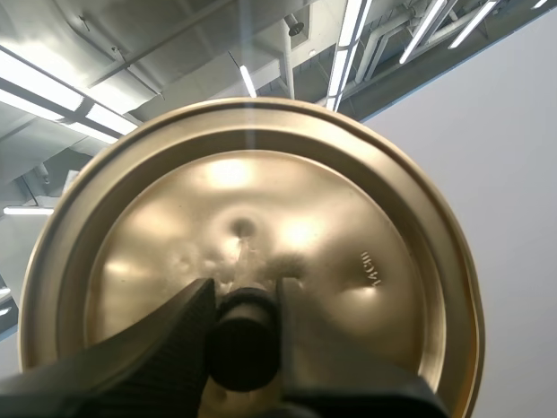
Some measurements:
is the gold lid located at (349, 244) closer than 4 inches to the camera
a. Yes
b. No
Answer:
b
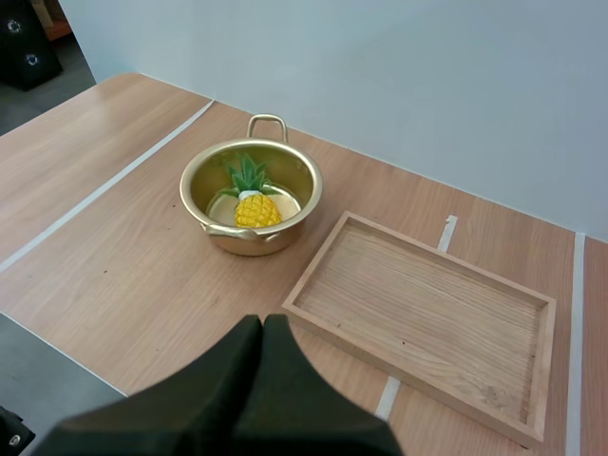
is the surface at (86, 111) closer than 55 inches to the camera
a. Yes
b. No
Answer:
a
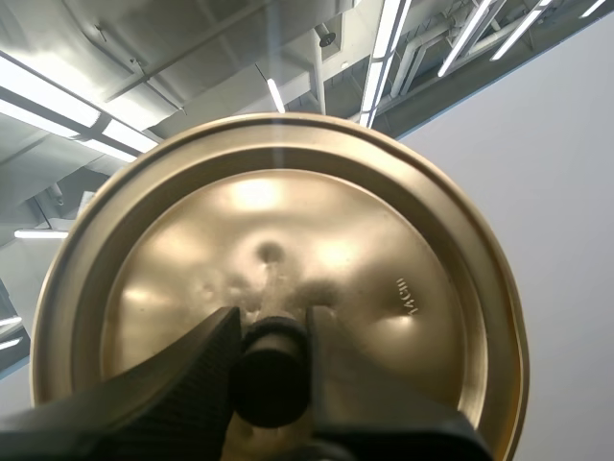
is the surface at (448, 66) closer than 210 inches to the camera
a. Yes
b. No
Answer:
a
